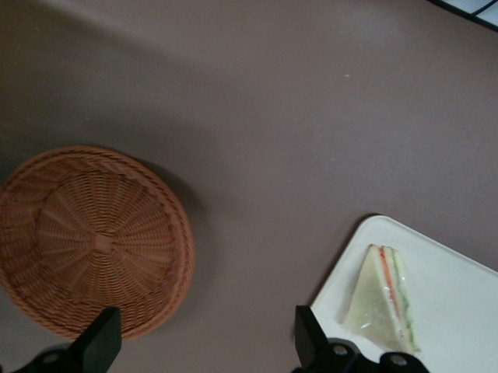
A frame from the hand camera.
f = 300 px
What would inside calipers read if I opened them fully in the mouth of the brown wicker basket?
About 27 centimetres
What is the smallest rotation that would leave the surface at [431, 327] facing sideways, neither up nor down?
About 89°
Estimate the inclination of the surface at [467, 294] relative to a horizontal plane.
About 0°
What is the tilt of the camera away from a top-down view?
About 9°
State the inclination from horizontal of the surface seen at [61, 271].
About 2°
